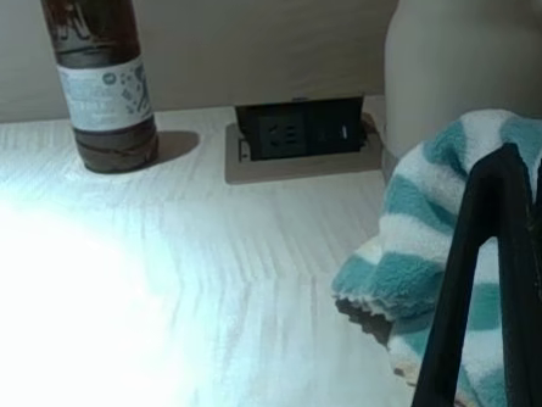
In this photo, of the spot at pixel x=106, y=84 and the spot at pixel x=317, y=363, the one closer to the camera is the spot at pixel x=317, y=363.
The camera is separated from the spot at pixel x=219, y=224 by 0.607 m.
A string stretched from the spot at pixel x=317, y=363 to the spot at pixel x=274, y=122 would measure 0.304 m.
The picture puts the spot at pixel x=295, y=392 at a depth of 0.433 m.
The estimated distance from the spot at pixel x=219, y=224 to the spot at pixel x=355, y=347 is 0.183 m.
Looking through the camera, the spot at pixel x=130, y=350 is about 0.486 m away.
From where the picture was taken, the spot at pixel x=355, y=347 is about 0.459 m away.
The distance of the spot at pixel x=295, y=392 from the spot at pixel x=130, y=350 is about 0.107 m.
